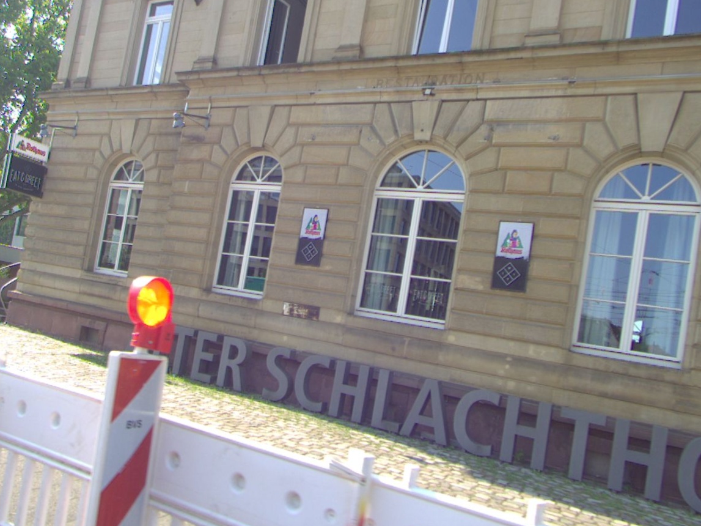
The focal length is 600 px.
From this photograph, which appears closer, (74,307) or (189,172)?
(189,172)

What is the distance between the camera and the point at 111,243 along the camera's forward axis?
46.9 feet

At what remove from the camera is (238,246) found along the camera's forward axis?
1227 cm

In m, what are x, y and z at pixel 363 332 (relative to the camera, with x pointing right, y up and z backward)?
(0.20, -1.11, -10.04)

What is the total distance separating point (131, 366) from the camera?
37.1 ft

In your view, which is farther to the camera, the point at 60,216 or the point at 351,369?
the point at 60,216

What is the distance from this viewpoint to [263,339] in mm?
10856

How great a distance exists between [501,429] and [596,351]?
169 cm

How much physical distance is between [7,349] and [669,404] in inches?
431

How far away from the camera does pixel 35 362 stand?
9.89m

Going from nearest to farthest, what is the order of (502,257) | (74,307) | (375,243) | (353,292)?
(502,257) < (353,292) < (375,243) < (74,307)

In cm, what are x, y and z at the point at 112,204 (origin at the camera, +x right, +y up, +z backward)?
(-584, 139, -1439)

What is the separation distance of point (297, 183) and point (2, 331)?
791 cm

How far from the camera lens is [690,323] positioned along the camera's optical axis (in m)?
8.38

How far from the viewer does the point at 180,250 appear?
39.3 ft

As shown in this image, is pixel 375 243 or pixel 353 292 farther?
pixel 375 243

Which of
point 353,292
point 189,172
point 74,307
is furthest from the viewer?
point 74,307

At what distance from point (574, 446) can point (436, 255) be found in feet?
47.5

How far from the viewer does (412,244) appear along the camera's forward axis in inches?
403

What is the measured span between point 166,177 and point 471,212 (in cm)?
696

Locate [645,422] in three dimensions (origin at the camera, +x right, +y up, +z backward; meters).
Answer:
(3.83, -2.02, -8.18)

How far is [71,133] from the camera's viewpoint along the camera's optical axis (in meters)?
14.8

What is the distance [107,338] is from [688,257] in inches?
438
